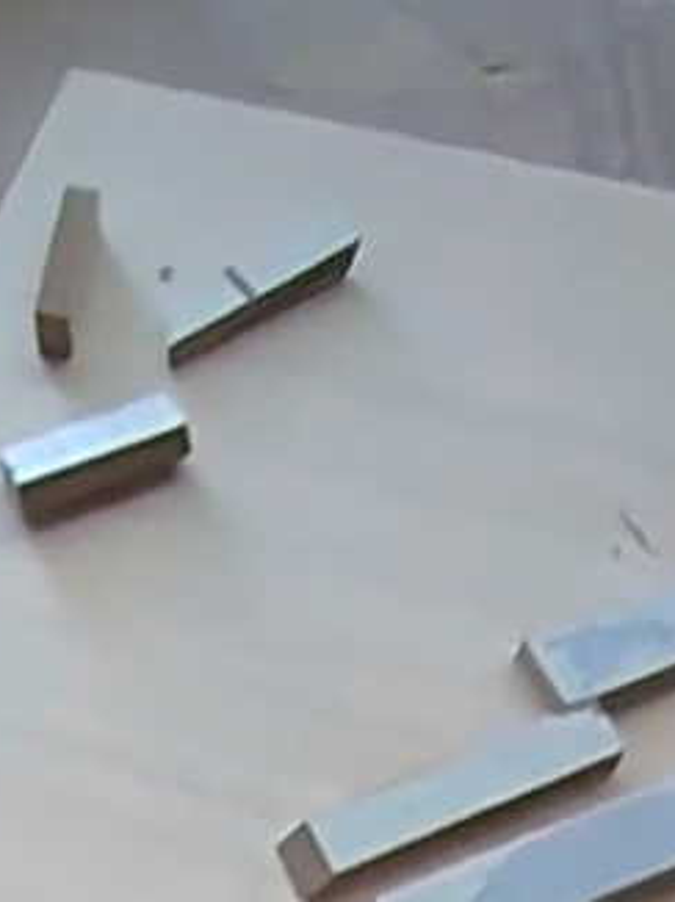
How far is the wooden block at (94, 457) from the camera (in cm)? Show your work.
Opposite edges: (8, 486), (187, 418)
Real size ~ 7.9 cm
Size in pixels = sqrt((187 - 8)**2 + (486 - 418)**2) = 191 px
Focal length ~ 1680 px
Depth = focal length * real size / size in pixels = 1680 * 7.9 / 191 = 69.5 cm
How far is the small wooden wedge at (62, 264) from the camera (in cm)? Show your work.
Opposite edges: (84, 187), (46, 360)
Real size ~ 7.9 cm
Size in pixels = sqrt((84 - 46)**2 + (360 - 187)**2) = 177 px
Depth = focal length * real size / size in pixels = 1680 * 7.9 / 177 = 75.0 cm
